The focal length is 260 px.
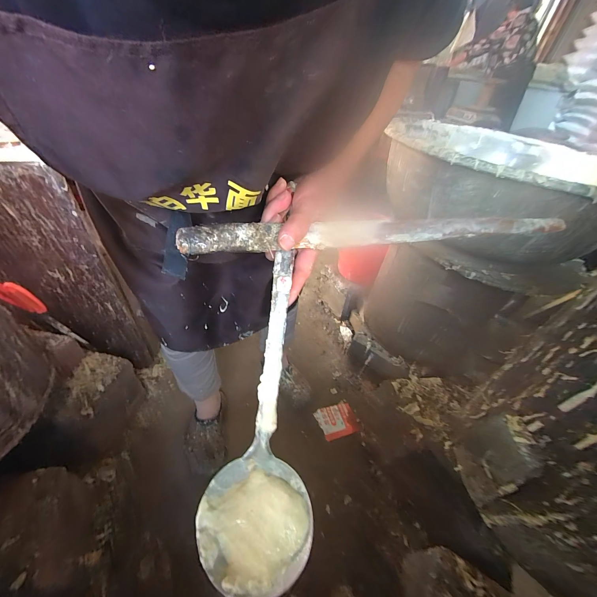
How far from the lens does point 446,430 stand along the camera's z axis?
57.7cm

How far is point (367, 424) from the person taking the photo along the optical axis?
844 millimetres

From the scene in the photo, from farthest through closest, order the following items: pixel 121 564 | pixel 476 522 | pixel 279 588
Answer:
pixel 476 522 → pixel 121 564 → pixel 279 588

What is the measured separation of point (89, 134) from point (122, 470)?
2.691 feet

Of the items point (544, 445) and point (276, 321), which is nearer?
point (276, 321)

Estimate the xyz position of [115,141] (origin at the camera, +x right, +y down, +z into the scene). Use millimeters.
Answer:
(-115, -99, 164)

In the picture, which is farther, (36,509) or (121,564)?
(121,564)

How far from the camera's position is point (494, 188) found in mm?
442

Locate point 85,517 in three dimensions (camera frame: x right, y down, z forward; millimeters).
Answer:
(-492, 505, 599)

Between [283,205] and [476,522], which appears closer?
[283,205]

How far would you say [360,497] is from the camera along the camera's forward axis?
2.338 ft

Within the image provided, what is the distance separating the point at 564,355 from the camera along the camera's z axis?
364 mm

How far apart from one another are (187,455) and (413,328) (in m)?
0.724

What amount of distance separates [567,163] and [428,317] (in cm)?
59.8

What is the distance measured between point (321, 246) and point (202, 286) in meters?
0.324

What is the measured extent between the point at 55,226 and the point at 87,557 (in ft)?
2.336

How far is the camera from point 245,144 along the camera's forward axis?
199mm

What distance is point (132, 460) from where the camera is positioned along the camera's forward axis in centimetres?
69.3

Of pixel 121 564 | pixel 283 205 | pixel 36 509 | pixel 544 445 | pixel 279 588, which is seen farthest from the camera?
pixel 121 564

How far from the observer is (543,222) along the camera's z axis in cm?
29.4

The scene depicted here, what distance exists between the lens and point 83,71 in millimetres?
134

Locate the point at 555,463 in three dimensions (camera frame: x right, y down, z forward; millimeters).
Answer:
(346, 223, 349)
